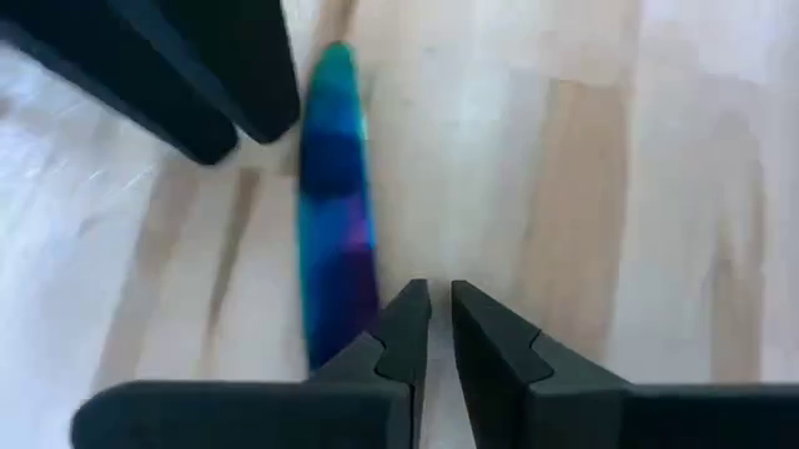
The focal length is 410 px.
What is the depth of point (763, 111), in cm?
14.2
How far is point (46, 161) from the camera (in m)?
0.125
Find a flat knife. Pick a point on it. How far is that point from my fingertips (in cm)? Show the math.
Where the fingertips would meet: at (440, 299), depth ≈ 11.0 cm
Flat knife: at (333, 198), depth ≈ 12.2 cm
Forward = object depth − fingertip depth = 12.2 − 11.0 = 1.2 cm
Right of the fingertips ≈ -3.1 cm
Down from the fingertips ≈ -2.8 cm
Straight-line distance = √(forward² + right² + down²) = √(1.2² + (-3.1)² + (-2.8)²) = 4.3 cm
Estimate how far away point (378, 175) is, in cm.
12.8
